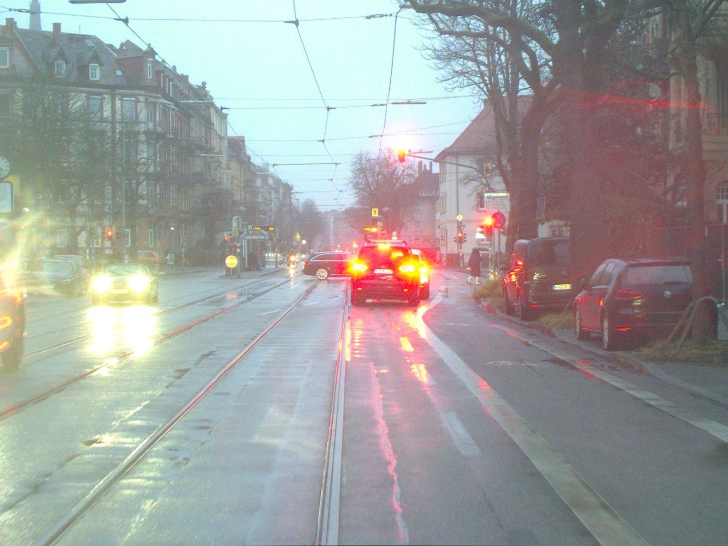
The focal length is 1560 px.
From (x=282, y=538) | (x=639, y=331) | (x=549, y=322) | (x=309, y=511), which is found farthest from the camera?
(x=549, y=322)

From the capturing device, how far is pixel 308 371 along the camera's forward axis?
63.4 ft

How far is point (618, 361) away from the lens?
72.4 feet

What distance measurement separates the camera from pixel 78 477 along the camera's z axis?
10389mm

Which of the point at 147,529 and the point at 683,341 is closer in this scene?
the point at 147,529

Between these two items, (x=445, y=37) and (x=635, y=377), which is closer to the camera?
(x=635, y=377)

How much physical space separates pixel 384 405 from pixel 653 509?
244 inches

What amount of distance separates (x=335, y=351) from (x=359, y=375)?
13.4 feet

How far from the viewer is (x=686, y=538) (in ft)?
27.8

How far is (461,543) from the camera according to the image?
8250 millimetres

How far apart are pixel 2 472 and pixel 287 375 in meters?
8.24

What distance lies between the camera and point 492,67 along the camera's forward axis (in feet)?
170

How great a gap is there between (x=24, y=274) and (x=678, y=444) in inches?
398

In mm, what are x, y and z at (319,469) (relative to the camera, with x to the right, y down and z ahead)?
(-308, 1343, 10741)

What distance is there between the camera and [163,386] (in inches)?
676

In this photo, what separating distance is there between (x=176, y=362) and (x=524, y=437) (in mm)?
9212

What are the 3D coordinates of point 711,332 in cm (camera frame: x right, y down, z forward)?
(478, 81, 2141)

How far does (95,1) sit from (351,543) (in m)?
40.2

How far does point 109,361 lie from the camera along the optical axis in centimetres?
2061

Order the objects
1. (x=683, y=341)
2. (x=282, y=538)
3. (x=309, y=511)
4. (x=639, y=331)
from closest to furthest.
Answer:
(x=282, y=538), (x=309, y=511), (x=683, y=341), (x=639, y=331)

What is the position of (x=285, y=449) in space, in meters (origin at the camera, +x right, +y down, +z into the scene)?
(-0.60, 1.33, 11.80)

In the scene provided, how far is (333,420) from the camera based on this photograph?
13856 millimetres

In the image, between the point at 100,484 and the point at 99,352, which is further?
the point at 99,352
